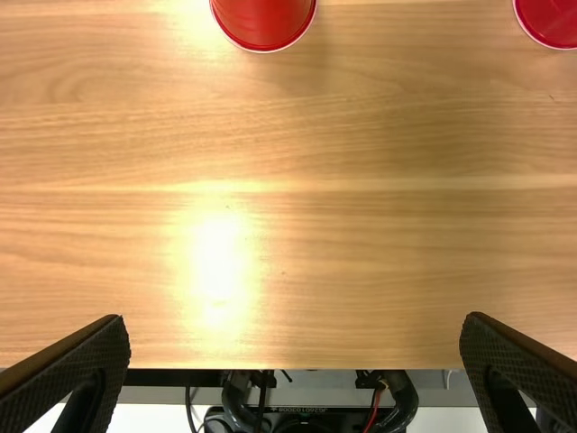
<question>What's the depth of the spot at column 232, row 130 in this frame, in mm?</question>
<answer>It's roughly 323 millimeters from the lens.</answer>
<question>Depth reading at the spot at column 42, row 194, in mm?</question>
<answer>It's roughly 331 millimeters from the lens.</answer>
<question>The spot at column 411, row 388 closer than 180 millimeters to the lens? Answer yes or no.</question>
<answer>No.</answer>
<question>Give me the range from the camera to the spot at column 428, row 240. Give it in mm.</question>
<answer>Roughly 330 millimeters.</answer>
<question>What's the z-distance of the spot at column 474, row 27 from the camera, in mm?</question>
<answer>Roughly 311 millimeters from the viewpoint.</answer>
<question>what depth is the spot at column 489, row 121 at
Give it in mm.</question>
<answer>Looks like 319 millimeters.</answer>
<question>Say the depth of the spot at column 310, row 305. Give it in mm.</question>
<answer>Estimated at 338 millimeters.</answer>
